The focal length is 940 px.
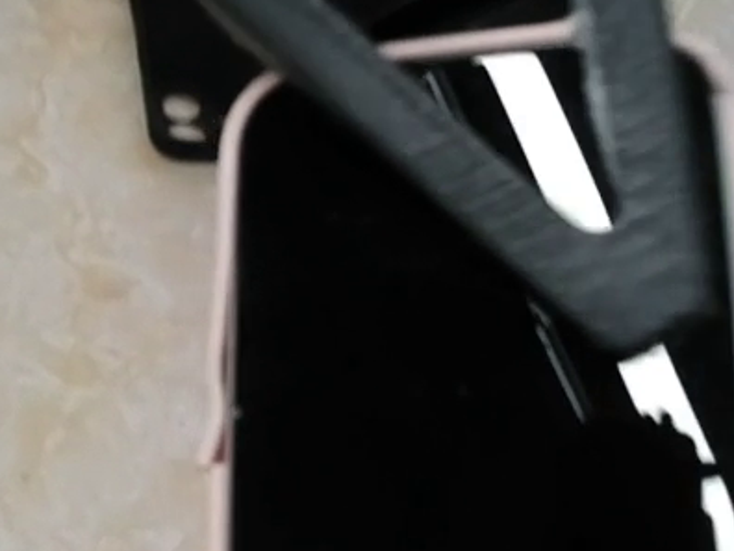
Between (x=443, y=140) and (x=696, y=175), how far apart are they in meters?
0.032

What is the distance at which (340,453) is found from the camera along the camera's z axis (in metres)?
0.124

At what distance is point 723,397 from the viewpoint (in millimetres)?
113

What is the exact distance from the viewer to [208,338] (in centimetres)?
32.2

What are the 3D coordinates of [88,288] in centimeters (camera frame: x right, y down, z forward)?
(-9.7, 0.4, 32.2)

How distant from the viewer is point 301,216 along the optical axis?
133 mm

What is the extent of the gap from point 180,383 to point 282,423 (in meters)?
0.189

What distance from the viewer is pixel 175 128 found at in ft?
1.255

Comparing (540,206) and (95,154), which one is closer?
(540,206)

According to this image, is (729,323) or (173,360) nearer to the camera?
(729,323)

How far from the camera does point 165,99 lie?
1.286 feet

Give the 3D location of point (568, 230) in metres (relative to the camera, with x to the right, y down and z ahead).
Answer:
(0.025, -0.006, 0.115)

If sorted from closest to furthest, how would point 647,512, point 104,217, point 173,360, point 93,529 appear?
point 647,512 < point 93,529 < point 173,360 < point 104,217

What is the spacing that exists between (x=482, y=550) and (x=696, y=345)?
3.7cm

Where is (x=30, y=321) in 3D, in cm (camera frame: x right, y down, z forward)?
(-11.3, 1.5, 30.7)

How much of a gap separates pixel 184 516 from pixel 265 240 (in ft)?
0.555

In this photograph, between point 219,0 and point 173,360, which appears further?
point 173,360

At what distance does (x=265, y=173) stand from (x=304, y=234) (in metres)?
0.011

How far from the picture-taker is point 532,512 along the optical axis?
117 millimetres

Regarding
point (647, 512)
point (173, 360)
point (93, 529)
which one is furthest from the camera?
point (173, 360)

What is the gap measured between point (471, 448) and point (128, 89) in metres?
0.313

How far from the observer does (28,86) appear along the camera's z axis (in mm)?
380

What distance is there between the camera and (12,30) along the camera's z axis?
15.74 inches
